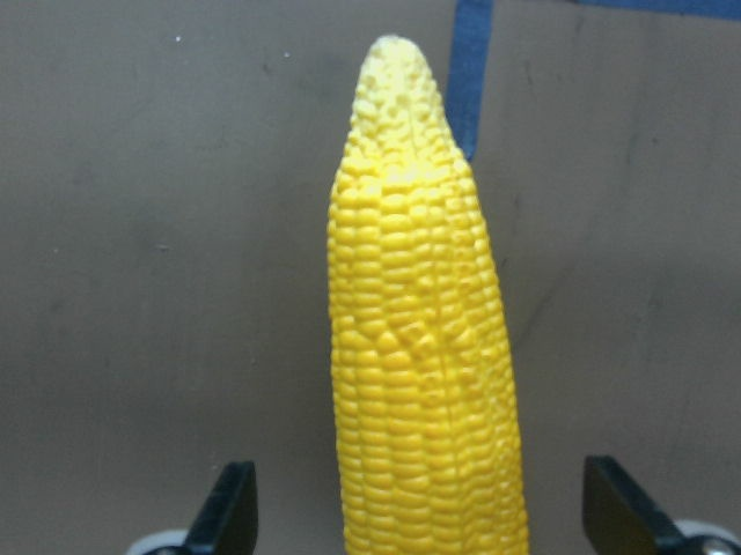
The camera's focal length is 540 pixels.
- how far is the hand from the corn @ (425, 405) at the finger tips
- Approx. 1.8in.
